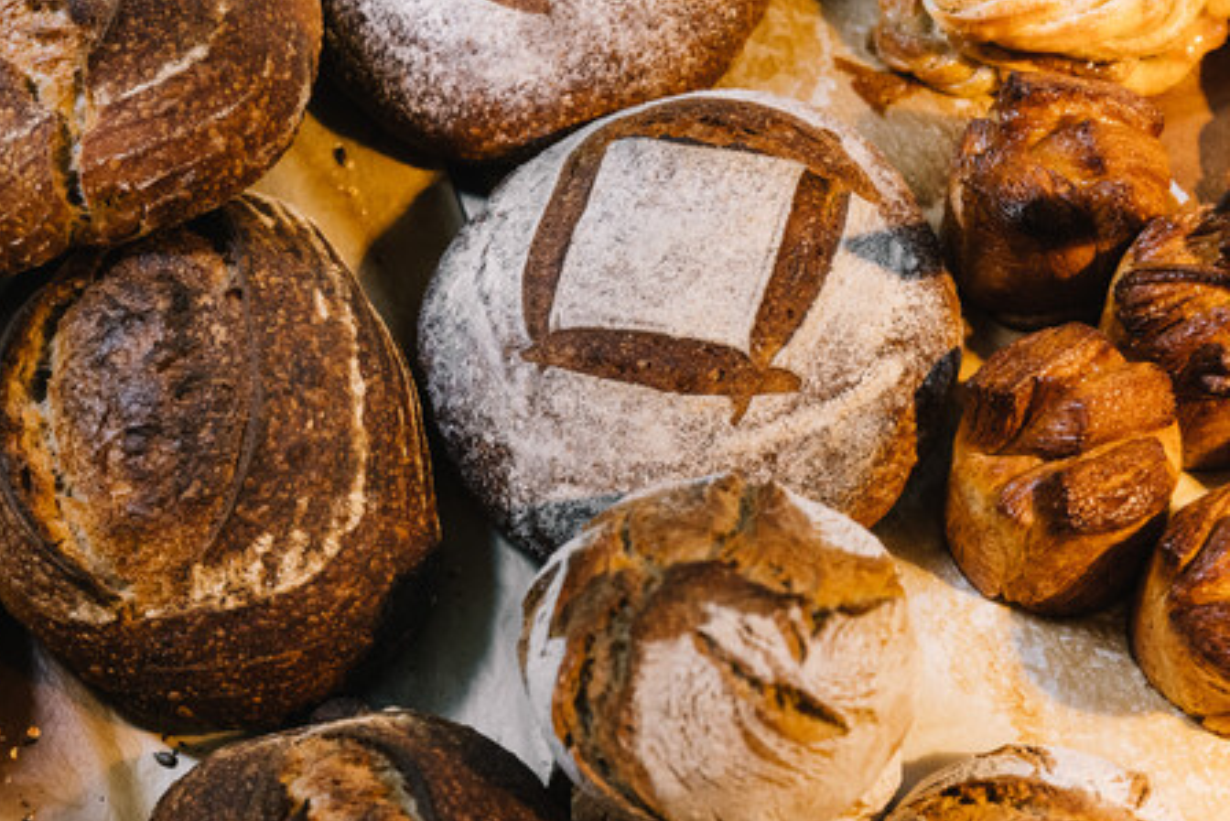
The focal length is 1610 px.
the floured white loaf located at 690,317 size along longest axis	22 centimetres
